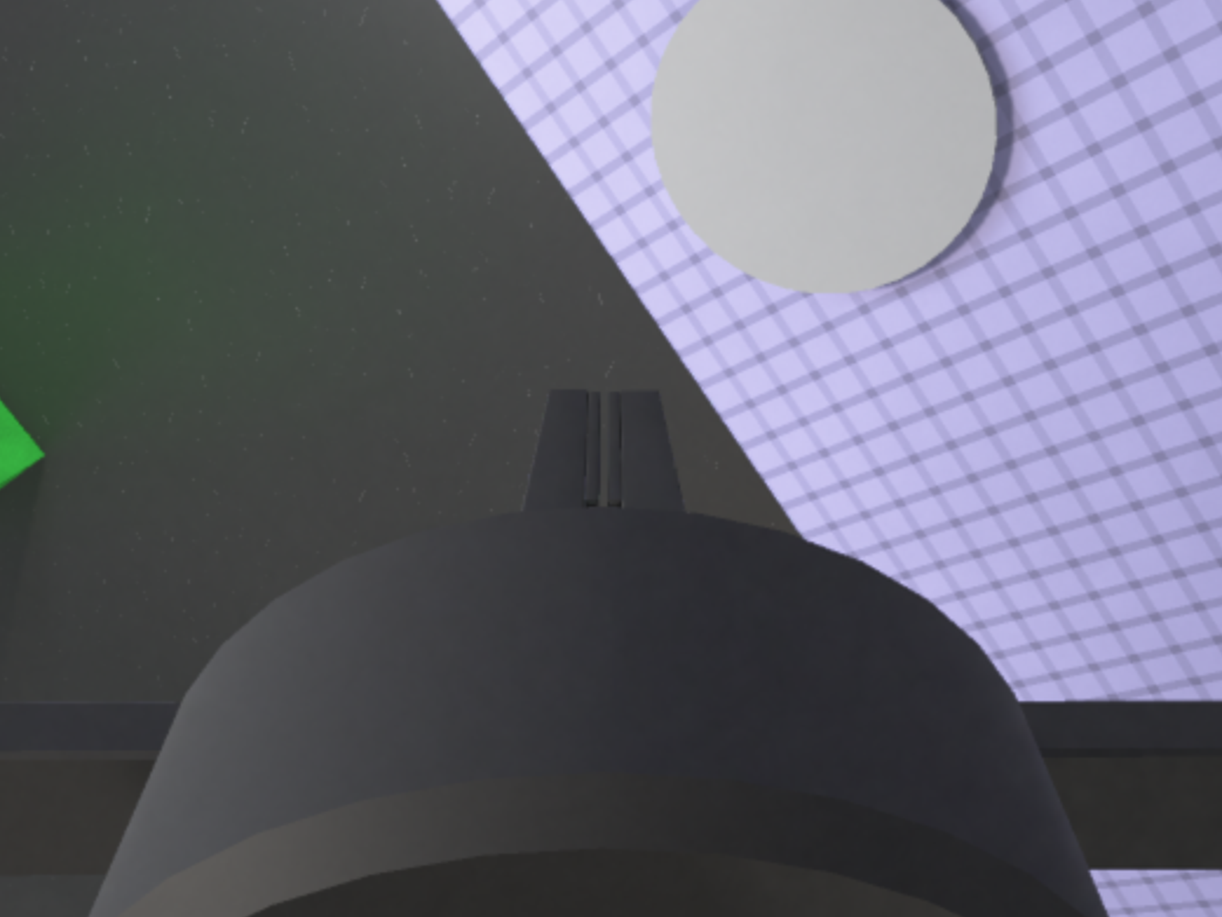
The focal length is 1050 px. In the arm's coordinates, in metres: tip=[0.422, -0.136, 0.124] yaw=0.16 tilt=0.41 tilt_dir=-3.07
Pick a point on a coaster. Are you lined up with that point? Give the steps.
Coaster: at (824, 123)
Spot straight below the gripper: (829, 146)
Gap right in the picture ≈ -0.002 m
Gap up in the picture ≈ 0.005 m
Picture right, in the arm's axes = (cos(yaw), sin(yaw)) = (cos(0.16), sin(0.16)) = (0.987, 0.159)
Picture up, in the arm's axes = (-sin(yaw), cos(yaw)) = (-0.159, 0.987)
Move = gap right × picture right + gap up × picture up = -0.002 × (0.987, 0.159) + 0.005 × (-0.159, 0.987) = (-0.003, 0.005) m
New position = tip + move = (0.422, -0.136) + (-0.003, 0.005) = (0.419, -0.131) m
Length of the move = √((-0.003)² + 0.005²) = 0.006 m
Lined up (within 0.02 m)? 0.006 < 0.02, so yes
